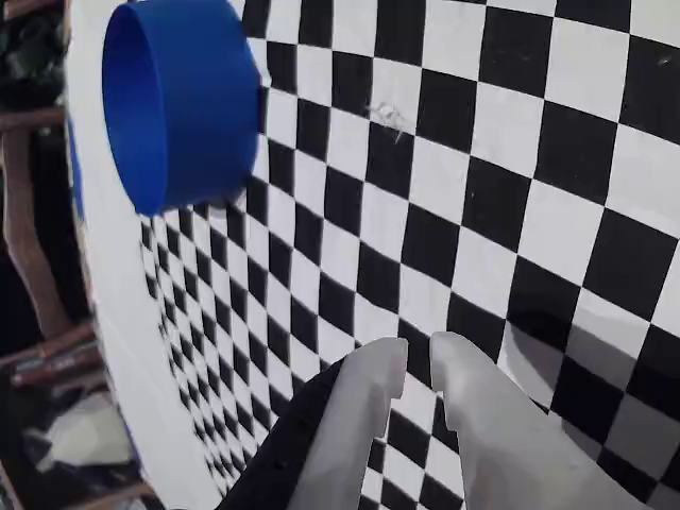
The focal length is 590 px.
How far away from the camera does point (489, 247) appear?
0.153 metres

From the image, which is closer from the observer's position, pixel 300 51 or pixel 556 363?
pixel 556 363

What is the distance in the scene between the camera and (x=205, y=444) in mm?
410

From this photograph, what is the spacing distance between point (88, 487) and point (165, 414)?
1.098 m

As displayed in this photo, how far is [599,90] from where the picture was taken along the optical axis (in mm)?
116

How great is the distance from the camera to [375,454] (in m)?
0.225

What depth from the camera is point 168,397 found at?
1.494 feet

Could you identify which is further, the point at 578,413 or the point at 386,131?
the point at 386,131

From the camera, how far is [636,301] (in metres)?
0.122

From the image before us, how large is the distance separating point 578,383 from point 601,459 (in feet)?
0.078

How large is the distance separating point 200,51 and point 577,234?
15.3cm

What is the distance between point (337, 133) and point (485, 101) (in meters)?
0.063

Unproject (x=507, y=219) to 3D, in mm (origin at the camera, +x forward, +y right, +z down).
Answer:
(146, 32, -8)

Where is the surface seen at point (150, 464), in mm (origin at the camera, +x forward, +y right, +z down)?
(661, -304, 281)

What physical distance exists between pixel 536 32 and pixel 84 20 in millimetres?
444

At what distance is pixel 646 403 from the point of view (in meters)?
0.125

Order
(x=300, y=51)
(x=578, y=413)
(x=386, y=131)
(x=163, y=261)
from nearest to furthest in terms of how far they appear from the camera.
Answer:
(x=578, y=413), (x=386, y=131), (x=300, y=51), (x=163, y=261)

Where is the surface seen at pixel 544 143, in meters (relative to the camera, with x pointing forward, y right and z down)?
(0.131, 0.038, -0.025)

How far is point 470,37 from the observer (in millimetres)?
138

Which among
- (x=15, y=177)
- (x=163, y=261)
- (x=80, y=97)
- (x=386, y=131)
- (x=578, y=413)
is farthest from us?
(x=15, y=177)

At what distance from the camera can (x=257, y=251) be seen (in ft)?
0.833

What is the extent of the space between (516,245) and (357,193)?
0.206ft

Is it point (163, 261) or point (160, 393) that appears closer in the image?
point (163, 261)
